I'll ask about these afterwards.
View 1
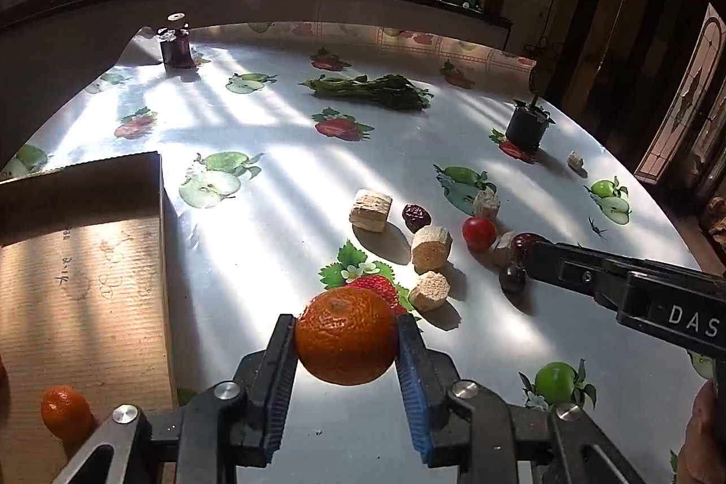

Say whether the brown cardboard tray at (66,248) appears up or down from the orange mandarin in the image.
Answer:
Up.
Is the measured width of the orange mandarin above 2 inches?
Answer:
Nope.
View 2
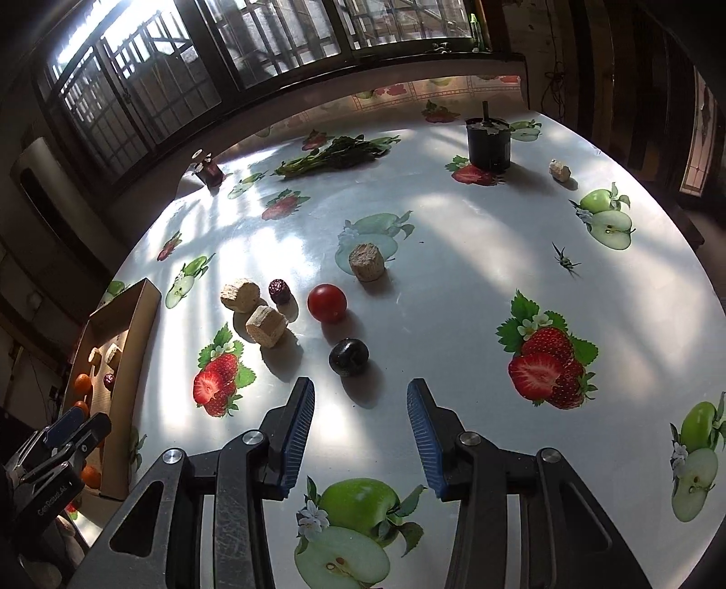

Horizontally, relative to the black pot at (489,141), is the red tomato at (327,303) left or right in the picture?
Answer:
Left.
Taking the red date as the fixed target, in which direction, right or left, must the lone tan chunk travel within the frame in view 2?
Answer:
Left.
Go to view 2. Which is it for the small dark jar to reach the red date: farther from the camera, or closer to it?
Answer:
Closer.
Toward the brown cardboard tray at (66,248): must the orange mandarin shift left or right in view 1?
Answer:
Left.
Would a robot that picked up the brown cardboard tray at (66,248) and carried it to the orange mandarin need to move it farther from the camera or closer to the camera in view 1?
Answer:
Closer.
